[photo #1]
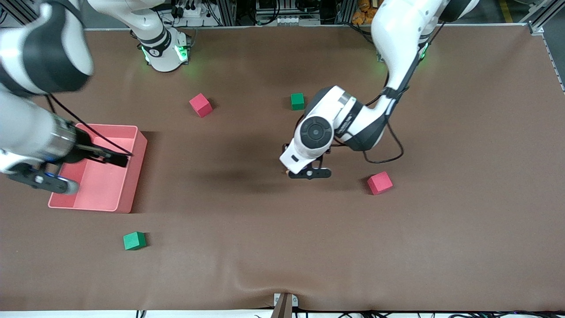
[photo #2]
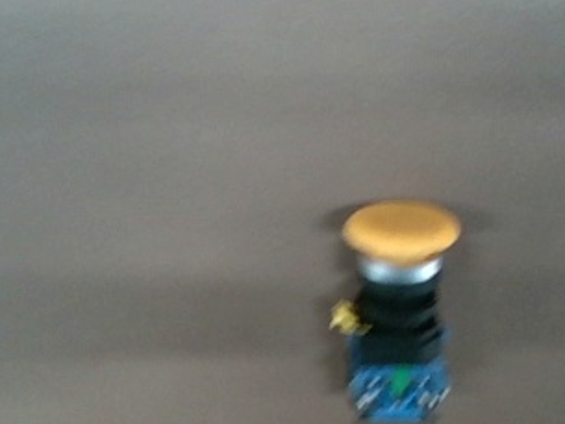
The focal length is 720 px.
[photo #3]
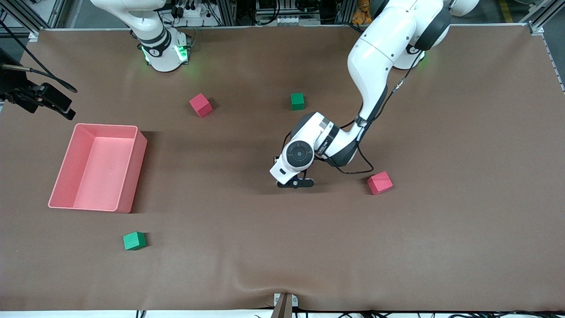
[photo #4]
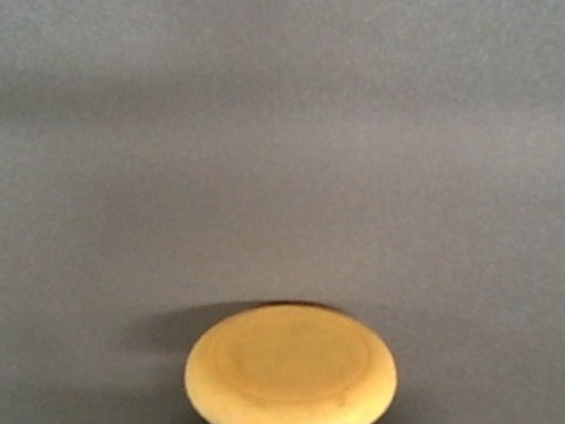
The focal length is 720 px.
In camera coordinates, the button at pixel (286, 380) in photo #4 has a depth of 12.8 cm.
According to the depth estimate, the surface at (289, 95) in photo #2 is 25.6 cm from the camera.
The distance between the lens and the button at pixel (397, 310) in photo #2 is 25.6 cm.
